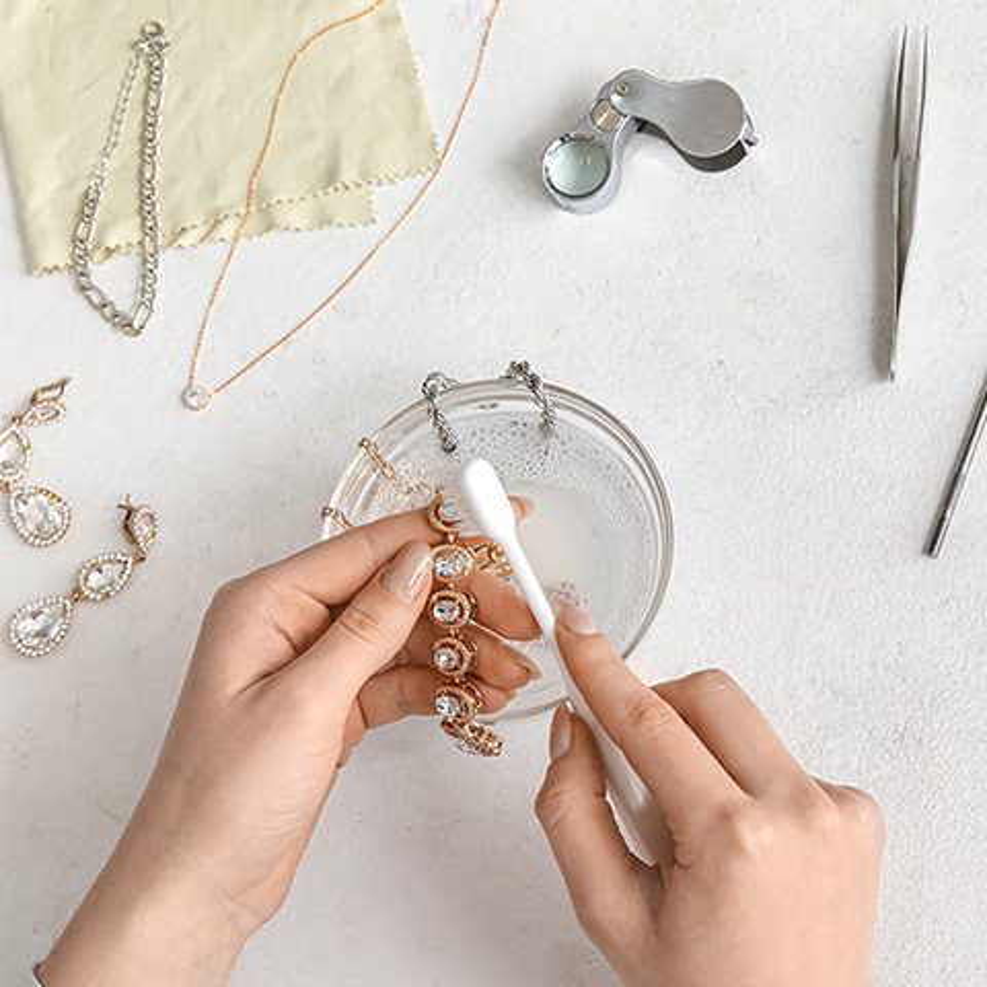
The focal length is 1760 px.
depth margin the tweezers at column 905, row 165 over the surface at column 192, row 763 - 80 mm
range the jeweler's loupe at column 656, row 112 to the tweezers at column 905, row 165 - 81 mm
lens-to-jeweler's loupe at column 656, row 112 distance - 562 mm
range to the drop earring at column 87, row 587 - 560 mm
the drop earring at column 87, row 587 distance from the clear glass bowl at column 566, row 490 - 156 mm
